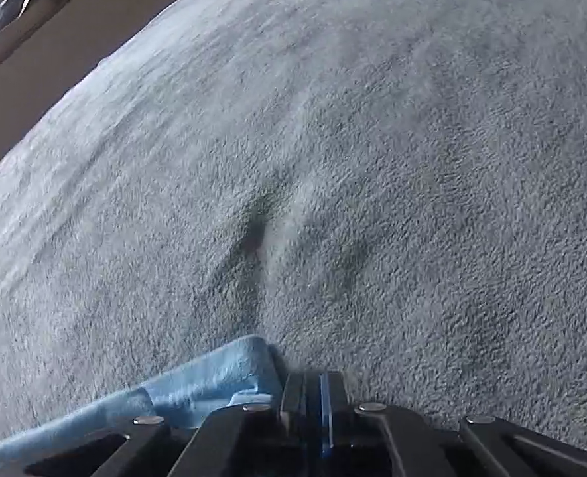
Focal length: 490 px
(1) distance camera the spot at pixel <44, 282>
Reply in plain English.
Solution: It's about 35.0 cm away.
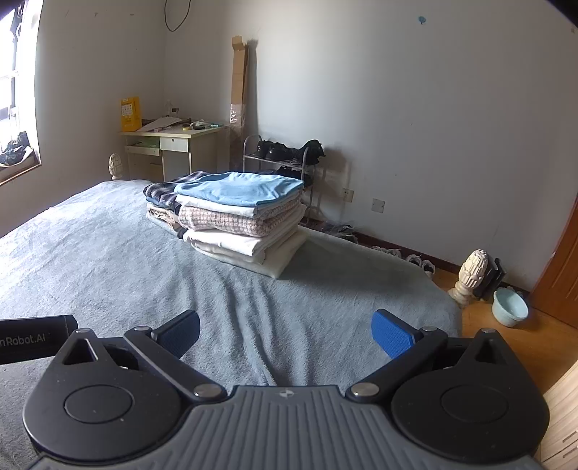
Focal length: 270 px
(2) distance camera the spot at pixel <452, 270>
Reply in plain English.
Solution: It's about 164.4 cm away.
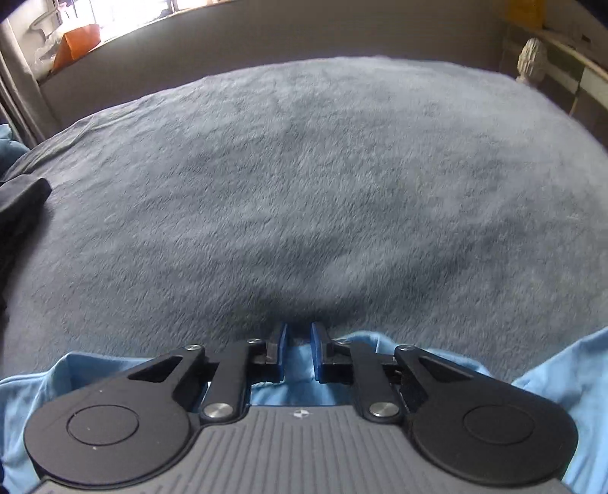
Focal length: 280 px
(3) distance camera the spot at pixel <194, 102>
Reply in plain English.
Solution: It's about 33.4 cm away.
